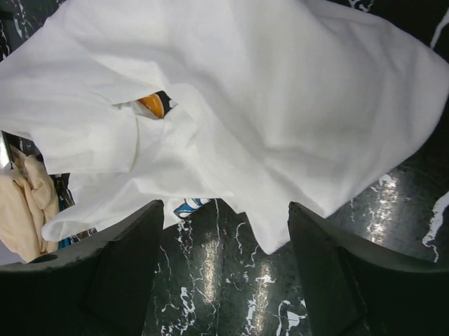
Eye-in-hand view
Q: Can you tell how far the white cloth at [304, 98] is from the camera?
A: 16.0 centimeters
Q: Tell me the sideways offset of the white cloth at [304, 98] relative to the end effector.
A: 4.7 centimeters to the right
